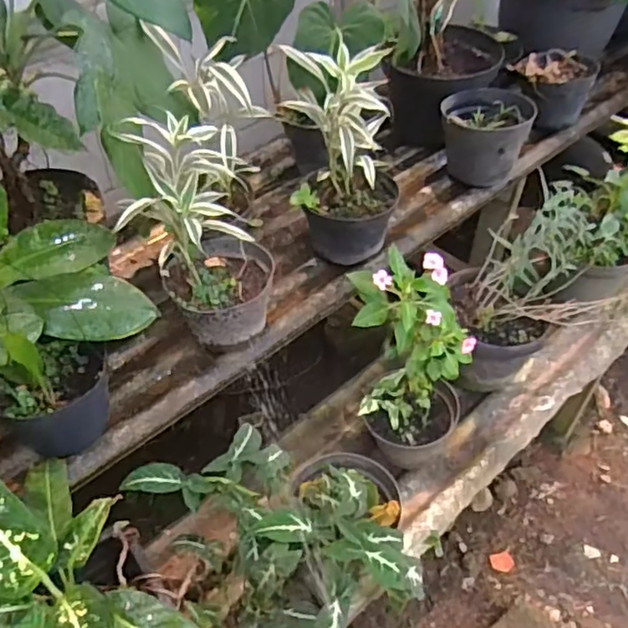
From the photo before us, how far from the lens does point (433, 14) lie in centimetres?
137.1

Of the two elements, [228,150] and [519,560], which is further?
[519,560]

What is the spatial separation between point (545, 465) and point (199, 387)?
47.02 inches

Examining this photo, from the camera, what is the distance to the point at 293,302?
1150mm

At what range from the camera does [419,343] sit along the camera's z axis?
99.2cm

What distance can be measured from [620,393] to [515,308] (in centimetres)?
94.4

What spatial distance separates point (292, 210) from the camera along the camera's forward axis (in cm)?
132.4

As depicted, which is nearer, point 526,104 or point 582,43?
point 526,104

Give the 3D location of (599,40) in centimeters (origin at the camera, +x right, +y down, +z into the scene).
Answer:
(75.0, -71.9, 163.8)

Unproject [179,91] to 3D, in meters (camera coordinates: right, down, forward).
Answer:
(-0.209, -0.344, 0.948)

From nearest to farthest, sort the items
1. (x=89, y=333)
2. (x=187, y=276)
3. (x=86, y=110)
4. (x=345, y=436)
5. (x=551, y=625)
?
(x=86, y=110) < (x=89, y=333) < (x=187, y=276) < (x=345, y=436) < (x=551, y=625)

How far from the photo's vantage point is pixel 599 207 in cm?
139.5

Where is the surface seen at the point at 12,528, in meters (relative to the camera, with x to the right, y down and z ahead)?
(-0.322, 0.228, 0.631)

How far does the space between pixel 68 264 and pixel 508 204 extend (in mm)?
1013

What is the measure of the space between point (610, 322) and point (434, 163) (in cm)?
56.3

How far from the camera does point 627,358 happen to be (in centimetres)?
198.7

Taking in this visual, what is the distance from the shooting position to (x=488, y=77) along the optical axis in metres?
1.369

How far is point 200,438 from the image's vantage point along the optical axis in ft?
5.970

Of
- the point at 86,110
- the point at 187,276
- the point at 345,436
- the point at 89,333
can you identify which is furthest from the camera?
the point at 345,436

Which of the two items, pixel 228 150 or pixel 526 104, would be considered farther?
pixel 526 104

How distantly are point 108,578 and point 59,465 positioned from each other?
20.1cm

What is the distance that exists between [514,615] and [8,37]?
1.552 metres

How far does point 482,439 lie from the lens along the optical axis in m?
1.247
